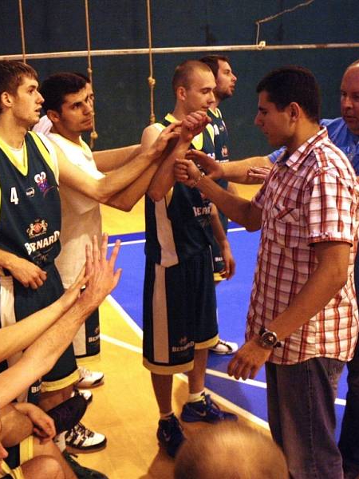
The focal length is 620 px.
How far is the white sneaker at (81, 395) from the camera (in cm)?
375.4
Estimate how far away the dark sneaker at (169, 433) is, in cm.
322.5
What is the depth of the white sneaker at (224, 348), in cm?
430.9
